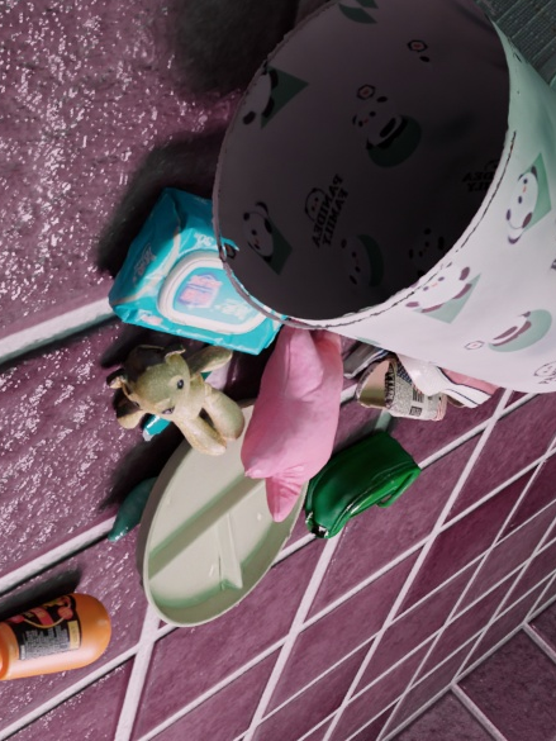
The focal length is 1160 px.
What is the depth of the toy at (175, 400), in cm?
92.9
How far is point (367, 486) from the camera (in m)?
1.351
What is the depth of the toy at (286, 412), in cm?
102.9
